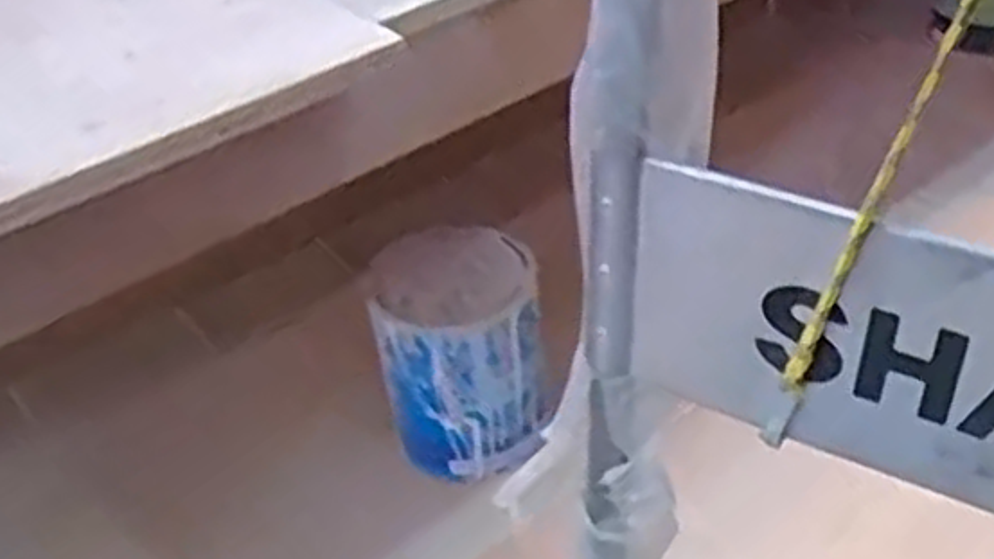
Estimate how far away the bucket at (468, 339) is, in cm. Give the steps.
Opposite edges: (460, 225), (460, 483)
True size ≈ 25.6 cm
Size in pixels = 483 - 225 = 258 px
Focal length ≈ 1180 px
Distance from the camera = focal length × true size / size in pixels = 1180 × 25.6 / 258 = 117.1 cm
